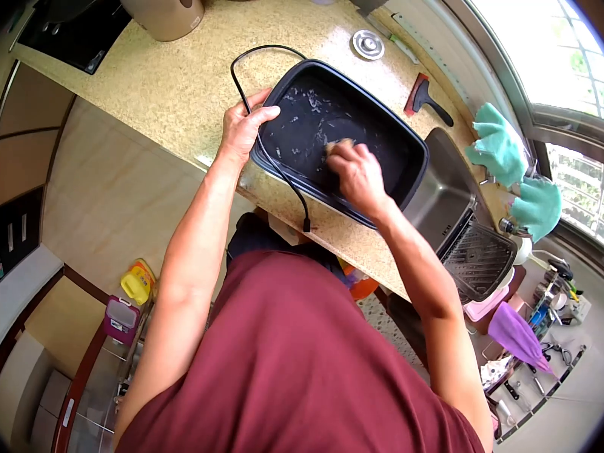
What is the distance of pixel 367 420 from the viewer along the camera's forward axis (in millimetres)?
145

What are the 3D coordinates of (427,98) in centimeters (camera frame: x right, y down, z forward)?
(33.3, -34.1, 48.5)

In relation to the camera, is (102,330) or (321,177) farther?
(102,330)

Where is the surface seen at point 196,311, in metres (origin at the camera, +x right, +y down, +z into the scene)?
(-0.142, 0.115, 0.278)

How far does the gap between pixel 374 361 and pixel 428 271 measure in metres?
0.178

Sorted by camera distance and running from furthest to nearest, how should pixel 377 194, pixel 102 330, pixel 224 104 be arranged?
pixel 102 330
pixel 224 104
pixel 377 194

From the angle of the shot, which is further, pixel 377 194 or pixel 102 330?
pixel 102 330

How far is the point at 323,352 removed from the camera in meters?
0.221

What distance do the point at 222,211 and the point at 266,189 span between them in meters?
0.195

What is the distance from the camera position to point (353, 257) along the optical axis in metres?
0.635

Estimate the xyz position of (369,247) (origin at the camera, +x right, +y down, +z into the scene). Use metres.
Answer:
(0.188, 0.058, 0.631)

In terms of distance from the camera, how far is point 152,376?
164mm

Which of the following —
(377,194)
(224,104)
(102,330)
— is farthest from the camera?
(102,330)

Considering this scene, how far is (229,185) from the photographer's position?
34.9cm

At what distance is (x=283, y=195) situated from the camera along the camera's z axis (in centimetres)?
53.6

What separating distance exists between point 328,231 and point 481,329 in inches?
33.39

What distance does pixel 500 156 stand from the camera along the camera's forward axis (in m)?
0.370

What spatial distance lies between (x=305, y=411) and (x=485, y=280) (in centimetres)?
66.8

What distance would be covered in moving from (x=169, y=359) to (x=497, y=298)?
1.051 meters

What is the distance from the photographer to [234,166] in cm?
35.2

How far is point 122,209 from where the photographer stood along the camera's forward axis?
1181 millimetres

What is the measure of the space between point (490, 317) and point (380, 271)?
597mm
